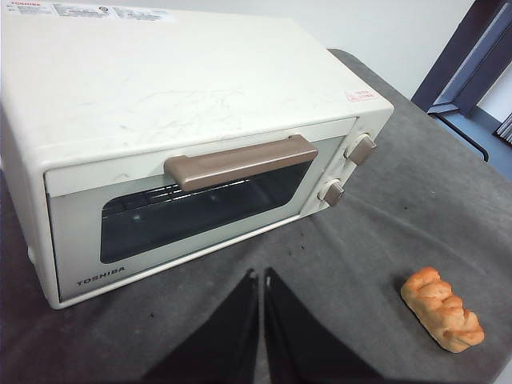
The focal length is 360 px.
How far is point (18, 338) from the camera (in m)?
0.322
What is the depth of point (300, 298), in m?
0.445
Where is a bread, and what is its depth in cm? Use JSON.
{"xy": [454, 326], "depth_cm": 43.4}
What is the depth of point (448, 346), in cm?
44.1
